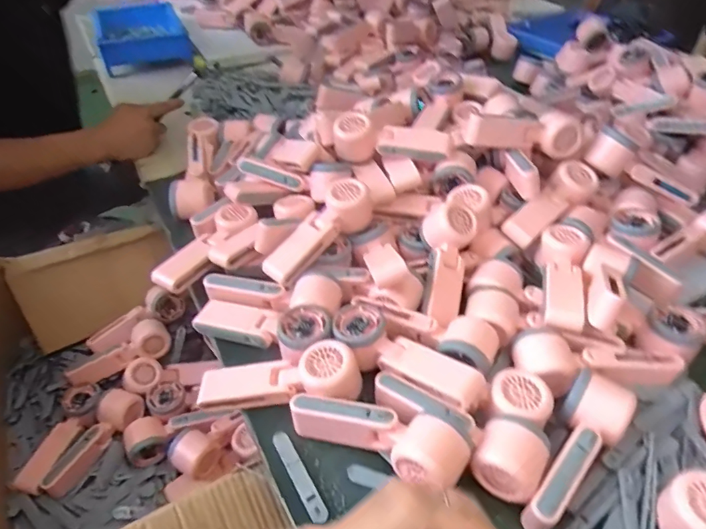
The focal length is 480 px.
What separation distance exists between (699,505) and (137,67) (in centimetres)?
130.2

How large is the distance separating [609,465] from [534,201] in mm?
326

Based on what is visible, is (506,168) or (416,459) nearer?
(416,459)

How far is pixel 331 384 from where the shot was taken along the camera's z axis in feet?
1.508

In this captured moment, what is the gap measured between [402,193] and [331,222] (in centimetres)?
12.6

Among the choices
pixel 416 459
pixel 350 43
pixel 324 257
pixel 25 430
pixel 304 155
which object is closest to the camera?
pixel 416 459

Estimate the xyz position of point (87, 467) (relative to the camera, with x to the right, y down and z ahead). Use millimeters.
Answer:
(-389, 298, 695)

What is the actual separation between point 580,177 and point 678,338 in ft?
0.788

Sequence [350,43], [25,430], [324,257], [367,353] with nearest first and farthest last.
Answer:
[367,353] < [324,257] < [25,430] < [350,43]

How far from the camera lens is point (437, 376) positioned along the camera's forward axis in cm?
47.6

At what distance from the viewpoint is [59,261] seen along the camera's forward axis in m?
0.798

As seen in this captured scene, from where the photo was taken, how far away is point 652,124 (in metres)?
0.857

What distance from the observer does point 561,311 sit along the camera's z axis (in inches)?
20.06

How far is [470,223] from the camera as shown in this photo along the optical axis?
1.932 feet

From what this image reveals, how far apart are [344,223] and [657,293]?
0.383 meters

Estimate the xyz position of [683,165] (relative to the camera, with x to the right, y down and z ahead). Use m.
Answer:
(0.544, -0.163, 0.787)

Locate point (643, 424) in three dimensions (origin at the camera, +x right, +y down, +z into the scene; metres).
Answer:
(0.287, 0.158, 0.472)

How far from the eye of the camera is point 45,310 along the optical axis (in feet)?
2.728

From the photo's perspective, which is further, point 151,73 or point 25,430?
point 151,73

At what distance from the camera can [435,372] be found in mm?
478

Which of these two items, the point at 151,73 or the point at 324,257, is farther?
the point at 151,73

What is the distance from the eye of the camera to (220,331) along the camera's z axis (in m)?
0.544

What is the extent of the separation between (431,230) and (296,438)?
0.946 feet
